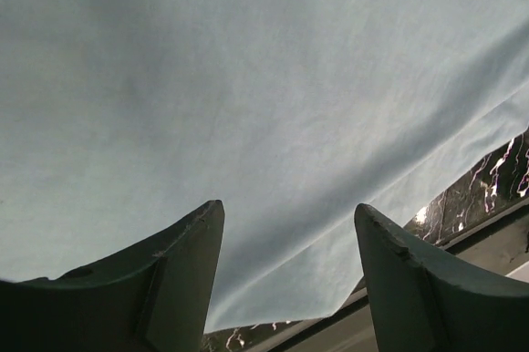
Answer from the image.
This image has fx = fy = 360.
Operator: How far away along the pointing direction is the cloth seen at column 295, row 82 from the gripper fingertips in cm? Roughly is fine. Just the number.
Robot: 10
